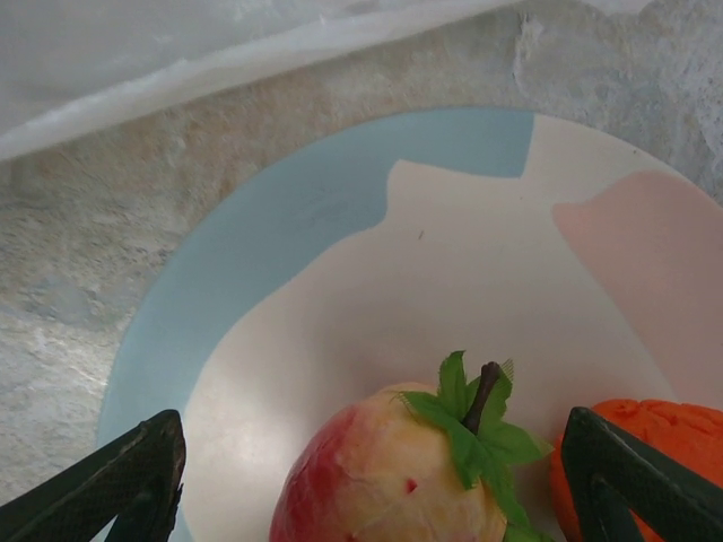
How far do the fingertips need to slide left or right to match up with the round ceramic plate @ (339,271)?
12 millimetres left.

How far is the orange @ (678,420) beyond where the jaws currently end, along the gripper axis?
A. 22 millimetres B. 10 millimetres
A

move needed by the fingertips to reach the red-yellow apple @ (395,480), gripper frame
4 millimetres right, 8 millimetres down and 5 millimetres back.

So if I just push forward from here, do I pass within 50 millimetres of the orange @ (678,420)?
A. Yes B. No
B

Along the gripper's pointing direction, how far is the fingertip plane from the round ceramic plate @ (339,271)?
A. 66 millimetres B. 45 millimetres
A

